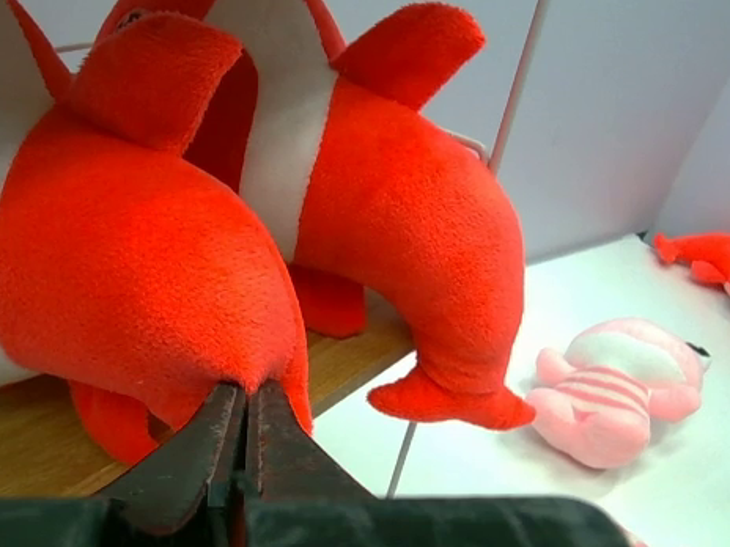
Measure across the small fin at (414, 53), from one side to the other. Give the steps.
True size ≈ 2.9 cm
Edges: (380, 20), (444, 83)
Size in pixels = √((444 − 380)² + (83 − 20)²) = 90 px
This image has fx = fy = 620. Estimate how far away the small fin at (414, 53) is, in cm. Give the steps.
Distance = focal length × true size / size in pixels = 620 × 2.9 / 90 = 20.0 cm
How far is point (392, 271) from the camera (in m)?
0.211
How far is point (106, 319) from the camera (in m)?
0.138
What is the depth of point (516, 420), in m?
0.244
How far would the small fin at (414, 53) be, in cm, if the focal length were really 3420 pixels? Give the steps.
Distance = focal length × true size / size in pixels = 3420 × 2.9 / 90 = 110.2 cm
